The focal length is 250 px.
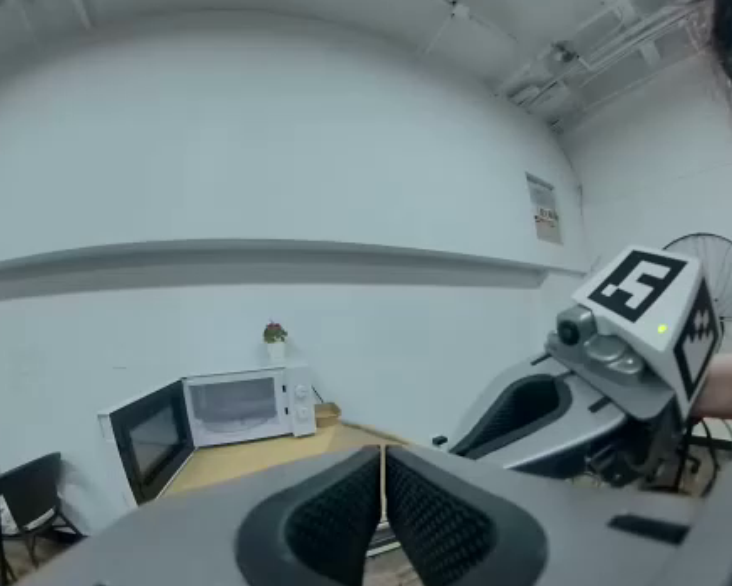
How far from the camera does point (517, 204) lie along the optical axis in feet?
5.414

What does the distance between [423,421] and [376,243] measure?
1031mm

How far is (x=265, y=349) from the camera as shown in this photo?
1111 mm

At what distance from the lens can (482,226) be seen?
1.478 m

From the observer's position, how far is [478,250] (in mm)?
1434

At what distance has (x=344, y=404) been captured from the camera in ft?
3.937

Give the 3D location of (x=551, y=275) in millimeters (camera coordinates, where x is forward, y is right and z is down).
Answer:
(1838, 1542, -173)

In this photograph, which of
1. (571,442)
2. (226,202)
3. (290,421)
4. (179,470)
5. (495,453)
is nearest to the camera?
(571,442)

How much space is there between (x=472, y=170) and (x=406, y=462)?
1.824 m

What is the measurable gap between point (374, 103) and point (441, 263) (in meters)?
1.056

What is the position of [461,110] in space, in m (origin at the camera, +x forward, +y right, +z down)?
(1.619, 0.692, -1.374)

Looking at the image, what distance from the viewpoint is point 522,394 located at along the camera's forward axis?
0.152 meters

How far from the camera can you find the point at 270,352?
1.007 m

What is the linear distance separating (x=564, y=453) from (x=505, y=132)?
243.7cm

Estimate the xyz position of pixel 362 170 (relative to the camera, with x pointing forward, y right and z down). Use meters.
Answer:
(1.250, -0.020, -0.627)

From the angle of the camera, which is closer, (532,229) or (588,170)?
(532,229)

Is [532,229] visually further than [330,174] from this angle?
Yes

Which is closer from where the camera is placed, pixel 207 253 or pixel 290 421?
pixel 290 421

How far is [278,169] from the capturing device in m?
1.102

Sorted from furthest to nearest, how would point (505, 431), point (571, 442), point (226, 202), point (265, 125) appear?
point (265, 125) > point (226, 202) > point (505, 431) > point (571, 442)

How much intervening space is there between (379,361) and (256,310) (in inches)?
26.03

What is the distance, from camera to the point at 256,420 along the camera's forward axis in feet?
2.779

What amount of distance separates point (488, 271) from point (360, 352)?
3.455 ft
